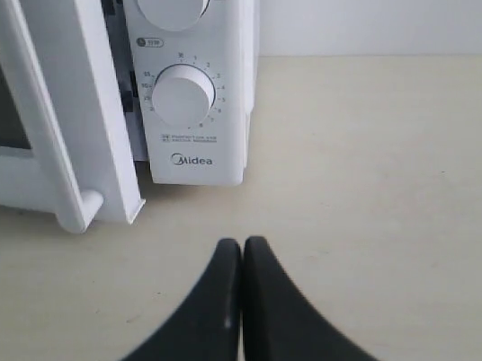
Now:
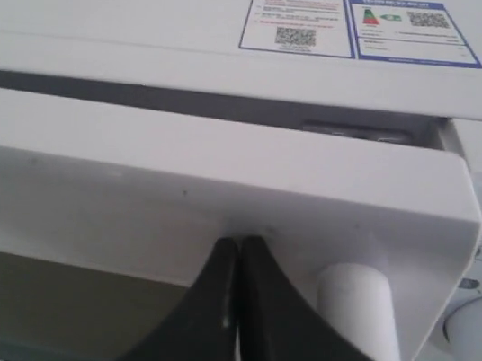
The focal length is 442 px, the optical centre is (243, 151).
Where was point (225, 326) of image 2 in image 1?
on the gripper
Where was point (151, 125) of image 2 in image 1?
out of view
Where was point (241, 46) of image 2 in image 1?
out of view
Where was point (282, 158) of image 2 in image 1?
out of view
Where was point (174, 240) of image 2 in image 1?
out of view
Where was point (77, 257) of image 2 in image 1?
out of view
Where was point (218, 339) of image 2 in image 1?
on the gripper
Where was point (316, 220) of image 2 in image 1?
out of view
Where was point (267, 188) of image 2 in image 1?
out of view
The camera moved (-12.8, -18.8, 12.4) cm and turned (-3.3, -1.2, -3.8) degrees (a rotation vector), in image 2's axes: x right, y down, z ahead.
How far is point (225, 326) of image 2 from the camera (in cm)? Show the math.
Same point in image 1: it moves with the camera, so can't triangulate
Estimated depth ~ 7.5 cm
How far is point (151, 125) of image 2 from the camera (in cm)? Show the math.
Same point in image 1: out of view, so can't triangulate
Estimated depth ~ 12.6 cm
